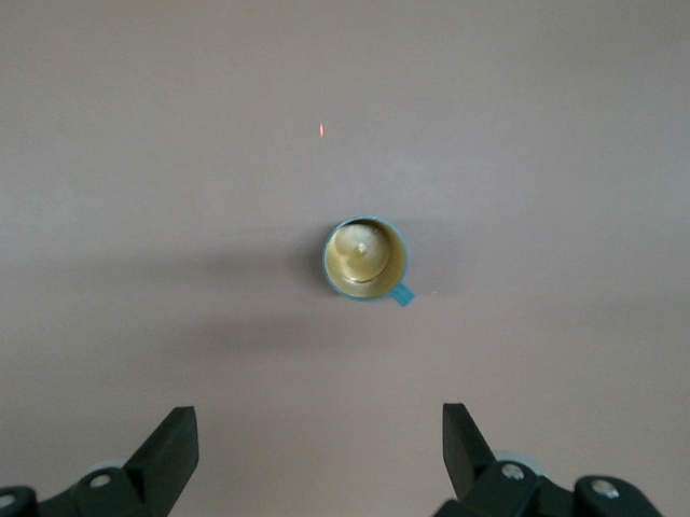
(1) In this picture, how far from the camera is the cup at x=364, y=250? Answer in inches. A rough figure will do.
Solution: About 19in from the camera.
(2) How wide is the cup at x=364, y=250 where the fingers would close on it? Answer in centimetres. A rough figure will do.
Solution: 9cm, roughly.
